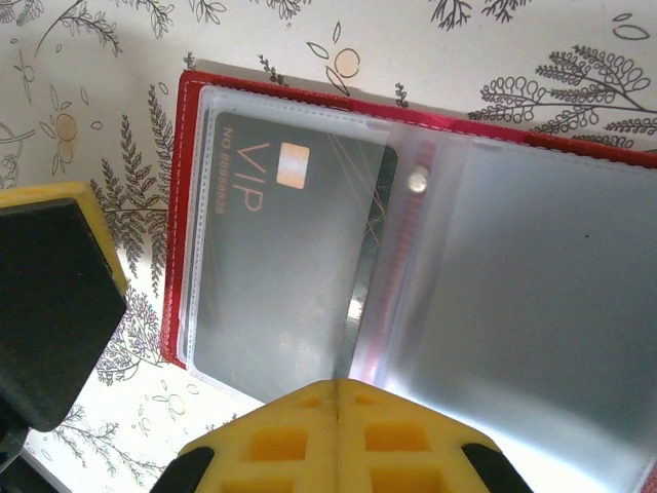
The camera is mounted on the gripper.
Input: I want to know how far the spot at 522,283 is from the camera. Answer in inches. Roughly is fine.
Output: 4 inches
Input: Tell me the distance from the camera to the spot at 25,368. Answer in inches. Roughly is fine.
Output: 4 inches
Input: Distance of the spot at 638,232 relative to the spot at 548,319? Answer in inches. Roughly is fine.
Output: 1 inch
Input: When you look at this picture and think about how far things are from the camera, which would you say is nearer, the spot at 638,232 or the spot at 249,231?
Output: The spot at 638,232
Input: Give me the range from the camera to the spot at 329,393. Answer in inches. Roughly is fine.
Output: 3 inches
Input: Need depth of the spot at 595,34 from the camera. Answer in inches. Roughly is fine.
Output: 3 inches
